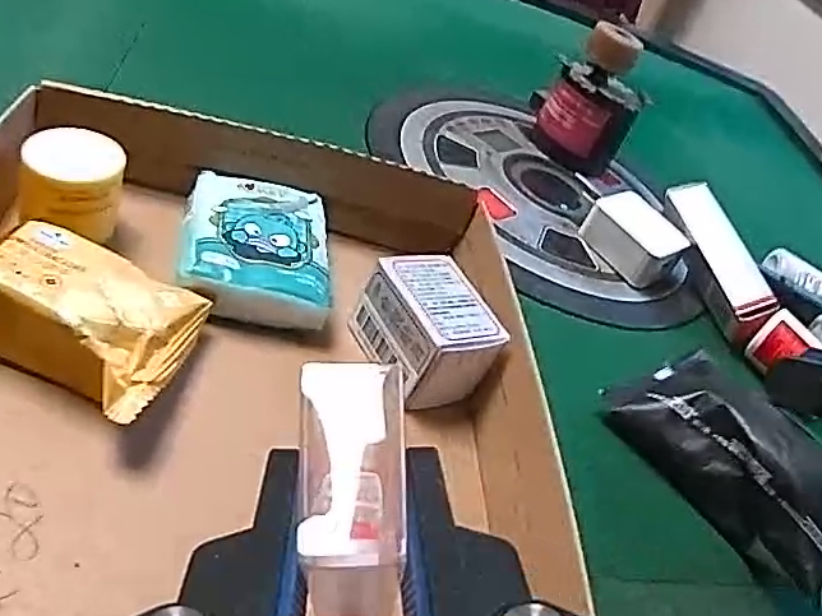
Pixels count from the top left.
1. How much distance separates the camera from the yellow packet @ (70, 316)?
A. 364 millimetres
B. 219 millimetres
B
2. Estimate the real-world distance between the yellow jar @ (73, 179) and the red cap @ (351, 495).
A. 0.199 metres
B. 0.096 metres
A
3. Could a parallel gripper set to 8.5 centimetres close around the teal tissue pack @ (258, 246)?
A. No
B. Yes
B
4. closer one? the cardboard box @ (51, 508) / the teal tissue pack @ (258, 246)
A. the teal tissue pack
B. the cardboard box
B
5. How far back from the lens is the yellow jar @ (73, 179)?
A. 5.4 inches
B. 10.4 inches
B
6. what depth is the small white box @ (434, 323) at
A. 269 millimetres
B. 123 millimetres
A
